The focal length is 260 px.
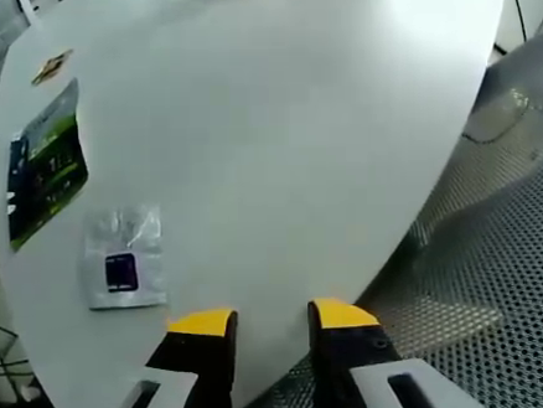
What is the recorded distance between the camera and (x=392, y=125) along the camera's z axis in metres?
0.16

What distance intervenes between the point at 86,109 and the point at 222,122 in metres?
0.15

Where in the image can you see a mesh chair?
(542, 259)

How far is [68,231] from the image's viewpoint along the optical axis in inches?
5.79

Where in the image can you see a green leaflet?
[46, 166]

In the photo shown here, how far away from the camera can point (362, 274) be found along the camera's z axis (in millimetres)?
129

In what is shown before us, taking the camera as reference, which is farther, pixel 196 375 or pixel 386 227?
pixel 386 227

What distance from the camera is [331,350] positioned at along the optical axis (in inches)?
2.93

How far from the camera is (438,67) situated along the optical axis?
0.611ft

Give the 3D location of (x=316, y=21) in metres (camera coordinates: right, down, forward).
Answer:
(0.046, -0.184, 0.218)

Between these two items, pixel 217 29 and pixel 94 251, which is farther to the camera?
pixel 217 29

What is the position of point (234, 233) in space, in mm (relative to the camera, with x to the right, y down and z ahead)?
(-20, 16, 141)

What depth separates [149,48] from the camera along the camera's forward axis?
0.723 ft

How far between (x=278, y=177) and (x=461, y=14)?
403 millimetres

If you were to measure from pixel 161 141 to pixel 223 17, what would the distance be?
17.3 centimetres

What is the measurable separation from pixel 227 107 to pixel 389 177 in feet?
0.39

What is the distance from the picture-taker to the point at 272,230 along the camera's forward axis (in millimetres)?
141

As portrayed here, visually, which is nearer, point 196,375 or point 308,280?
point 196,375

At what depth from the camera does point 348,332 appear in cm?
8.3
